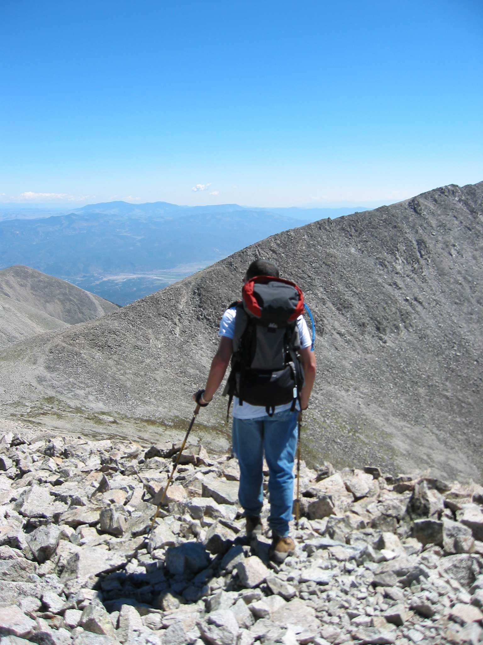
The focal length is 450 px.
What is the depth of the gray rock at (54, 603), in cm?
514.8
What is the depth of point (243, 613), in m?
4.910
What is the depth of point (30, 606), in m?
5.031
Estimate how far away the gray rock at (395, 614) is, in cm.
468.0
